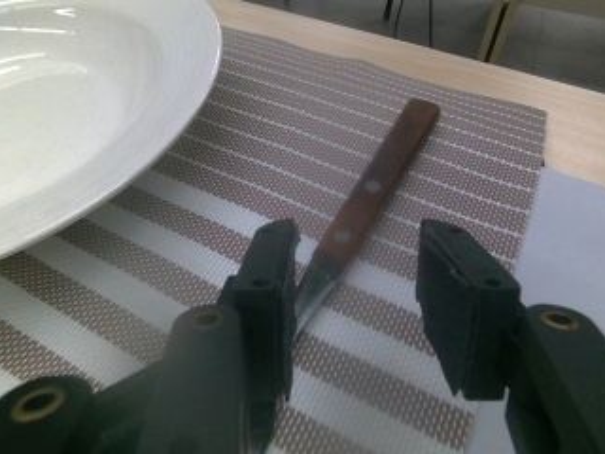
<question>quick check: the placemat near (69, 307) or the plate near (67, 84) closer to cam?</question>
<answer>Should be the placemat.</answer>
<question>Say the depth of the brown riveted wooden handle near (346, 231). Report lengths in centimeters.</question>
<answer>That's 15.0 centimeters.</answer>
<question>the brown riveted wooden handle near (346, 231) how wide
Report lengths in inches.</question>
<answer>About 0.6 inches across.</answer>
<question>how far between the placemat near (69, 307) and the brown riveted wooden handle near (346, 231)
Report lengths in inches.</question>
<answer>Somewhere around 4.0 inches.</answer>
